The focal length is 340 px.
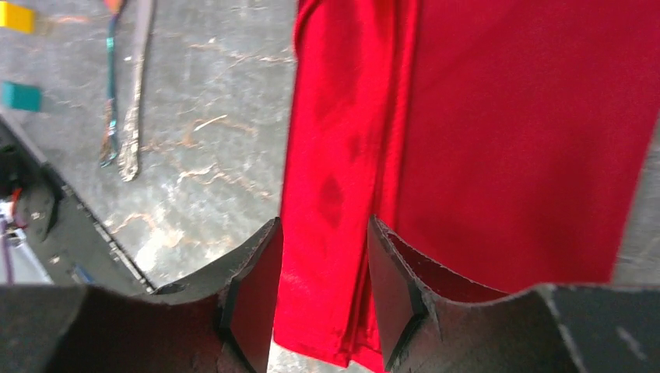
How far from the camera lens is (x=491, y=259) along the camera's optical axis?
0.160m

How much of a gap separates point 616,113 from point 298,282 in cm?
17.6

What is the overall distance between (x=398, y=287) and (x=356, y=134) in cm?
11.3

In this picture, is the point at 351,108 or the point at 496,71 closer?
the point at 496,71

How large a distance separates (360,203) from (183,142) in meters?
0.162

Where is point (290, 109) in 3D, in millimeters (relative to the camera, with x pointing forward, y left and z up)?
(213, 24, 50)

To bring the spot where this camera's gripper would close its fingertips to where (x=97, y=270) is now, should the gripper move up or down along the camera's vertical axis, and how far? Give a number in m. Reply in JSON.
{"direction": "down", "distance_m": 0.068}

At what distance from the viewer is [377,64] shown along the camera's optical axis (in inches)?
6.72

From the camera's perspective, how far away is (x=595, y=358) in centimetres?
3.0

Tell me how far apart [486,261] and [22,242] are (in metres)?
0.530

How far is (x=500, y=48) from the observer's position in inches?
5.96

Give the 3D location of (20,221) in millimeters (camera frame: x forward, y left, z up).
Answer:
(403, 372, -41)

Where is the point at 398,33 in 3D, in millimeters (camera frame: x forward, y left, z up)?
(169, -36, 78)

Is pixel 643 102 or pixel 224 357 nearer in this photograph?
pixel 224 357

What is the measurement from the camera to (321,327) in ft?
0.664

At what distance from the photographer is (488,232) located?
160 mm

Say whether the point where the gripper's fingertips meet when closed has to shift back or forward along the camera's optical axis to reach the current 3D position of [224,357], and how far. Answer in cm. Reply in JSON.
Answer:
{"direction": "back", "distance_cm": 8.5}

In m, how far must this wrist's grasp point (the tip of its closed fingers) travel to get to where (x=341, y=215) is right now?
0.042

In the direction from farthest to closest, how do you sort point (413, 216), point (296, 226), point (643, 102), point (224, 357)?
point (296, 226)
point (413, 216)
point (643, 102)
point (224, 357)

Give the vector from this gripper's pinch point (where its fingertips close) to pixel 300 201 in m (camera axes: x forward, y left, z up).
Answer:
(0.052, 0.015, 0.008)

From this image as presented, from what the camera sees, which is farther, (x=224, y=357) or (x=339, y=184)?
(x=339, y=184)

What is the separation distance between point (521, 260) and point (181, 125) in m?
0.248

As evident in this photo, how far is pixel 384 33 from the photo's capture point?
0.553 ft

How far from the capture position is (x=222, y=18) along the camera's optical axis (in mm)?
238

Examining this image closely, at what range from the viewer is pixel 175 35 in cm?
26.3

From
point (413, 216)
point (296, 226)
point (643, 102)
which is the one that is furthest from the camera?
point (296, 226)

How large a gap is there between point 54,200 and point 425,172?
0.398 m
